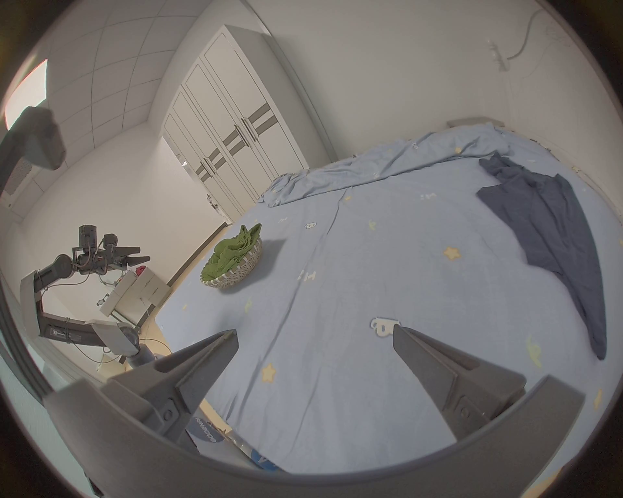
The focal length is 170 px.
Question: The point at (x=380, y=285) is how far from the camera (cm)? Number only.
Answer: 30.9

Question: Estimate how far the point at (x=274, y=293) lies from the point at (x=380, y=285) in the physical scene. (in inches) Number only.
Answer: 10.6

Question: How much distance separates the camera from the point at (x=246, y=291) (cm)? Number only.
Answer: 49.6

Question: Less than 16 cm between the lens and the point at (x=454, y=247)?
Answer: no

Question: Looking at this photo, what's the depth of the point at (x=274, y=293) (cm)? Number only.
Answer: 43.4

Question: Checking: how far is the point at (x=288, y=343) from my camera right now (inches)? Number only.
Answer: 11.9

